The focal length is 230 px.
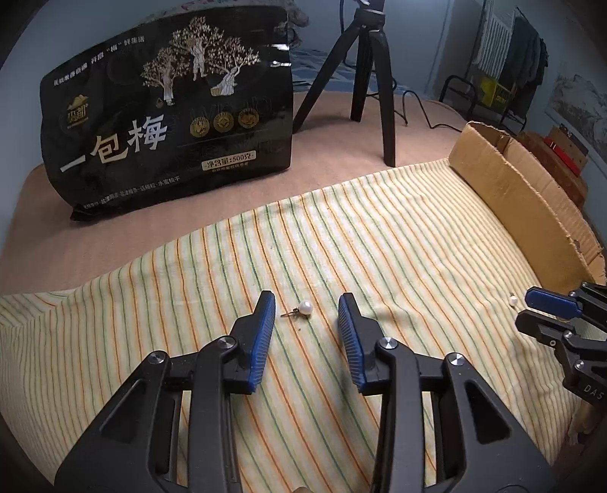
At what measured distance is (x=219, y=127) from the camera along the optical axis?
0.526 ft

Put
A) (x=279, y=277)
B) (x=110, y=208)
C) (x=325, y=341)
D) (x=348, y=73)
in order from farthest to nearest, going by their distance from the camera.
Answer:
(x=348, y=73)
(x=110, y=208)
(x=279, y=277)
(x=325, y=341)

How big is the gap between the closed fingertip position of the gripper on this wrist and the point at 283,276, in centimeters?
1.9

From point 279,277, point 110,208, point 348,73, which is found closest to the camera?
point 279,277

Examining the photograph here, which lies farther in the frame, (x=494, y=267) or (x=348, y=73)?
(x=348, y=73)

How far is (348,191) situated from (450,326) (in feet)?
0.429

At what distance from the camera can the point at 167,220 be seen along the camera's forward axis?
0.533 ft

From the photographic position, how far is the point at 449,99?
163.8 cm

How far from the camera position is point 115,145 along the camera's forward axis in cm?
13.5

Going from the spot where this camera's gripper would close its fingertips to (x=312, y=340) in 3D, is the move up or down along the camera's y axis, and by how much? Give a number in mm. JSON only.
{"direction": "down", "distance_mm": 19}

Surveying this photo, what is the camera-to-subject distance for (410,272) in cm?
14.8

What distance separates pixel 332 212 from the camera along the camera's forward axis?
17.5 centimetres

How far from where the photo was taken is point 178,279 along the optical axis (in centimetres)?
12.8

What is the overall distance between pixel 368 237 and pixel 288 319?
0.268 ft

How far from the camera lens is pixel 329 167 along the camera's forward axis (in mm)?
221

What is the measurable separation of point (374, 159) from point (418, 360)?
221 millimetres

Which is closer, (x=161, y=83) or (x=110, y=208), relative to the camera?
(x=161, y=83)

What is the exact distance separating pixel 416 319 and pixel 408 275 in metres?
0.033

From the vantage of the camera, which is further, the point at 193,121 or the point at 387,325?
the point at 193,121

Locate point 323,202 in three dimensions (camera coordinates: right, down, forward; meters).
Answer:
(0.015, -0.029, 0.180)

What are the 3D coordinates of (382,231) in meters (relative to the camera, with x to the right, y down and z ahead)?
(0.058, -0.006, 0.168)

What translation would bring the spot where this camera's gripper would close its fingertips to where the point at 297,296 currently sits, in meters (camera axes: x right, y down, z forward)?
(-0.004, -0.002, 0.002)

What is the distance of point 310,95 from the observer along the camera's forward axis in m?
0.235

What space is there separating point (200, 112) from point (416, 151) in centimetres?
26.0

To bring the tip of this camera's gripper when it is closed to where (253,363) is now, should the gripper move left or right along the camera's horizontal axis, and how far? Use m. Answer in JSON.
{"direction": "left", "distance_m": 0.017}

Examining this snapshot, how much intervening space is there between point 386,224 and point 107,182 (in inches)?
9.41

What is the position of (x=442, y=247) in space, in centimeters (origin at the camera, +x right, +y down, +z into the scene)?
(11.1, 0.6, 16.4)
